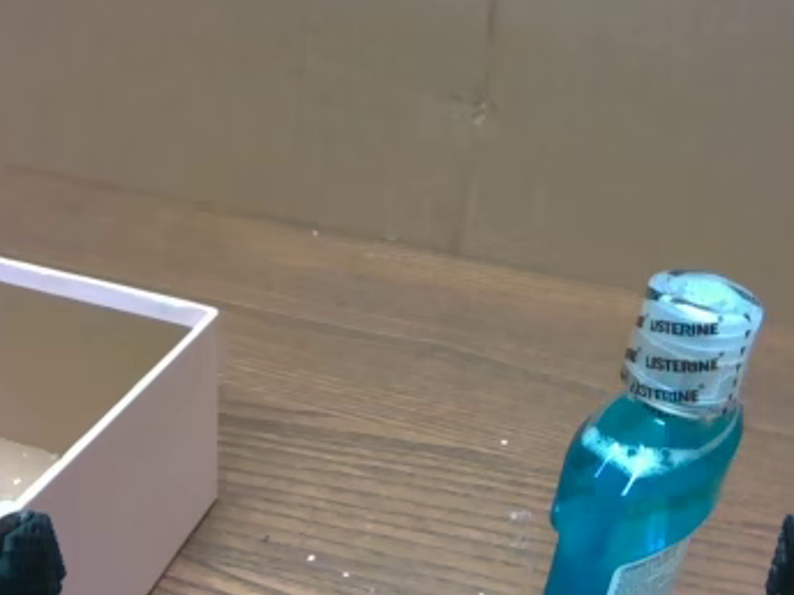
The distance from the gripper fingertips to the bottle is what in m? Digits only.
0.13

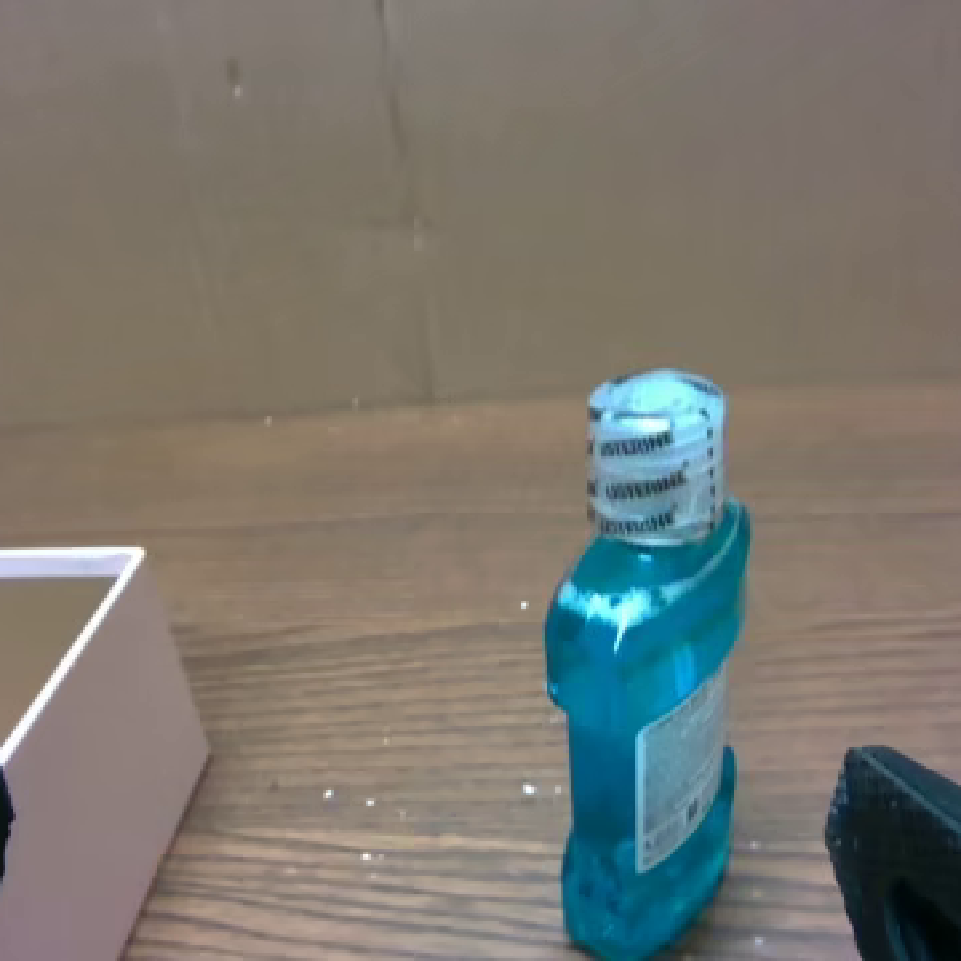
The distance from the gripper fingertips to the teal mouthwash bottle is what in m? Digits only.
0.12

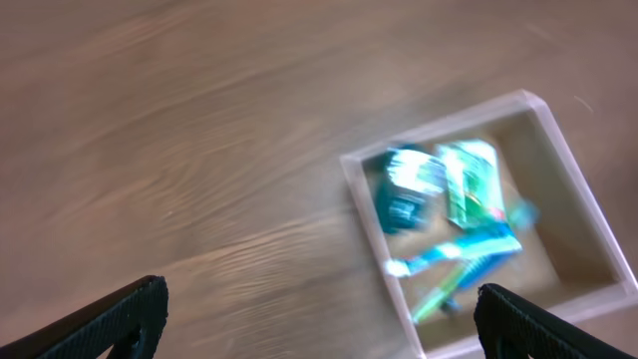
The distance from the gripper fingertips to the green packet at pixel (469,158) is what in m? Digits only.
0.32

